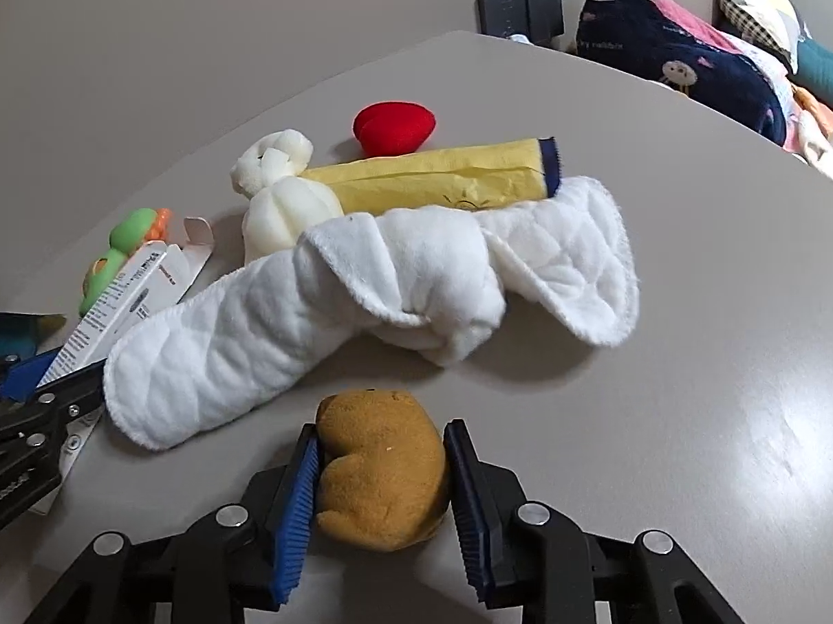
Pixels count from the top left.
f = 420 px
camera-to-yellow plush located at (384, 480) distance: 9.6 cm
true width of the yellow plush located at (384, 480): 3.1 cm
